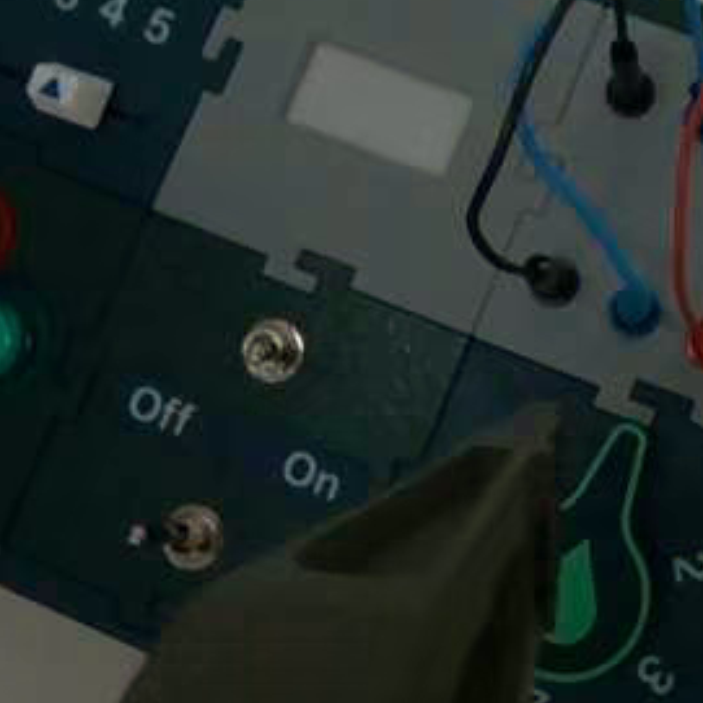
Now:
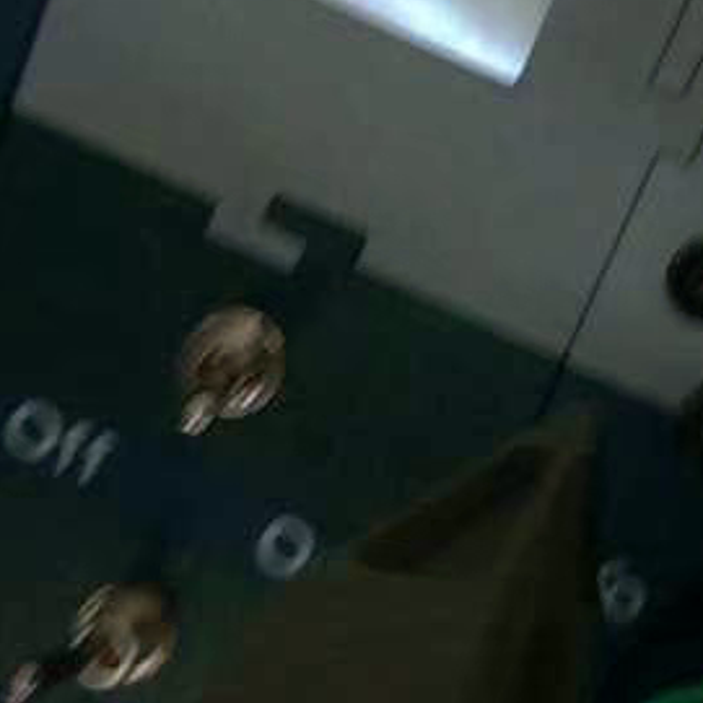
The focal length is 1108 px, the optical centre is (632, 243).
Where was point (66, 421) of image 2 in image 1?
[165, 397]
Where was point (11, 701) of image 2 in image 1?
[113, 594]
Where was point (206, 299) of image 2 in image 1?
[258, 314]
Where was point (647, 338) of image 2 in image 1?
[521, 317]
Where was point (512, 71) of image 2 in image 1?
[440, 170]
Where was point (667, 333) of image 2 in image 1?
[533, 313]
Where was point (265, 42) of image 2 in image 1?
[300, 164]
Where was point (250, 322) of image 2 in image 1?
[284, 326]
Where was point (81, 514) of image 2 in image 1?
[172, 456]
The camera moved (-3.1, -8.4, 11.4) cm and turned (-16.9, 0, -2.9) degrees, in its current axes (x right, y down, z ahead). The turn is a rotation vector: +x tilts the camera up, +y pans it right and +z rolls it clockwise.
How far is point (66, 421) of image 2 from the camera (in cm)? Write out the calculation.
In image 1: (165, 397)
Lens distortion: small
Without the rotation = (165, 397) rotated by (16.9, 0, 2.9) degrees = (163, 44)
Shift in y = 44 − 421 = -377 px
Pixels from centre = 44 − 243 = -199 px
Depth = (focal length × move down − pixels from centre × move ahead) ÷ shift = (1108 × (-8.4) − (-199) × 11.4) ÷ (-377) = (-9307.2 − (-2268.6)) ÷ (-377) = -7038.6 ÷ (-377) = 18.7 cm
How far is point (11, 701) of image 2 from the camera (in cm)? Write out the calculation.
In image 1: (113, 594)
Lens distortion: too large to triangulate
Estimated depth ≈ 19.3 cm
